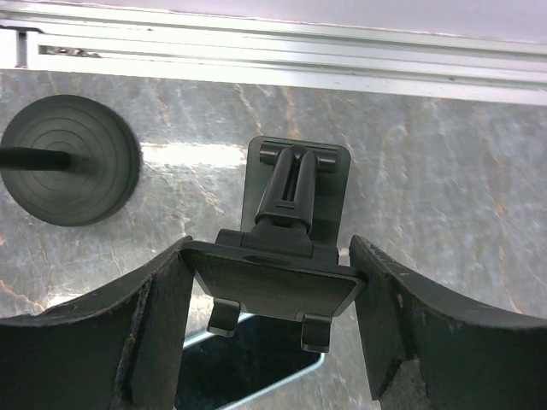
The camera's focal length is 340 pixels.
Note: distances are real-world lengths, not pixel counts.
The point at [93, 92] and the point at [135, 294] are 26.8 cm apart.
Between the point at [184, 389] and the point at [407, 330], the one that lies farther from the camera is the point at [184, 389].
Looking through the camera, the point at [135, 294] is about 8.6 cm away.
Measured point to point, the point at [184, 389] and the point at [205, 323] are 6.1 cm apart.
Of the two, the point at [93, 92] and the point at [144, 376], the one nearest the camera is the point at [144, 376].
